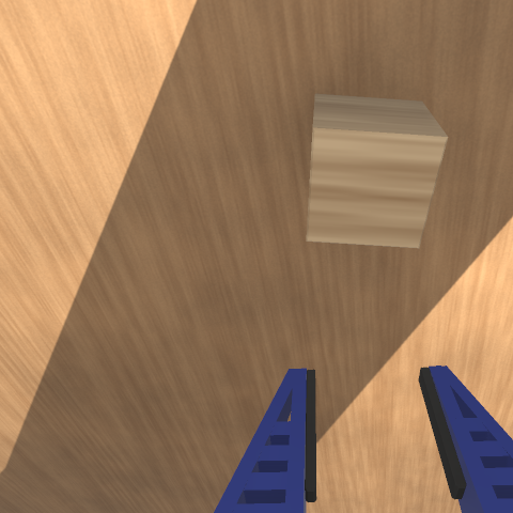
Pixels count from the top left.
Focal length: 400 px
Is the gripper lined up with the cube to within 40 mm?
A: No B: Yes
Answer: B
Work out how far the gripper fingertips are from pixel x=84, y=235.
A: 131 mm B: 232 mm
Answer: A
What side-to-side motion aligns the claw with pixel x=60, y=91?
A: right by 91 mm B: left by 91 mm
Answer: B
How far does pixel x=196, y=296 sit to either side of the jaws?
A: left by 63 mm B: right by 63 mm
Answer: A
